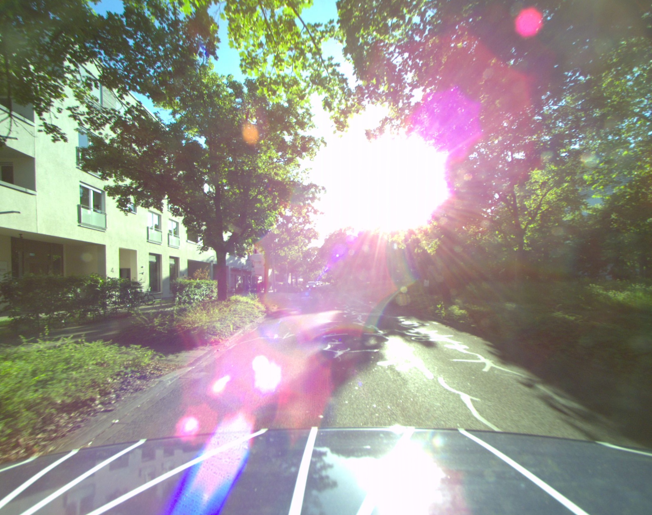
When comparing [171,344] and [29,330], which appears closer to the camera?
[171,344]

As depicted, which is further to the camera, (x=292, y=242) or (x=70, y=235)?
(x=292, y=242)

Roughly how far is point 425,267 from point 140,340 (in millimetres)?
23408

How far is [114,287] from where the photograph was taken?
35.8ft

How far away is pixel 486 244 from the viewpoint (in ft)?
83.5

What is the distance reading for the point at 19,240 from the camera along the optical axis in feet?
43.7

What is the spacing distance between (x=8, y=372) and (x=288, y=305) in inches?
633

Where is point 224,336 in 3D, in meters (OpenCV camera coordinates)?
(-2.80, 2.17, 7.56)

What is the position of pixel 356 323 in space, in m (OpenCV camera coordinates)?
(1.17, 2.64, 11.17)

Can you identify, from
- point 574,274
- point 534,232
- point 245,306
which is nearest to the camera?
point 245,306

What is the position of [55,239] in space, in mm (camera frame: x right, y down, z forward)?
(-12769, -807, 13066)

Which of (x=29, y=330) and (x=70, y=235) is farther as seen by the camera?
(x=70, y=235)

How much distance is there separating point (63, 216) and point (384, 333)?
51.0 ft

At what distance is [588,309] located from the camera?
36.4 feet

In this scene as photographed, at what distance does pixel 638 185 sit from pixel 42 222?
27276 millimetres

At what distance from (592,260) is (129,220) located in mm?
38406

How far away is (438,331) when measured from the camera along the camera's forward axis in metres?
9.59

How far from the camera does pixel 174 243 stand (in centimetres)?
2384

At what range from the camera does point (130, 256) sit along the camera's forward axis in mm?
18573

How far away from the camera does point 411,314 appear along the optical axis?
13.9 metres

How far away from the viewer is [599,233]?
25.2 m

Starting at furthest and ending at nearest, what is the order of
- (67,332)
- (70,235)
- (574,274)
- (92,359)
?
(574,274) → (70,235) → (67,332) → (92,359)

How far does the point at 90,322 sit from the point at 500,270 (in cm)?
3228
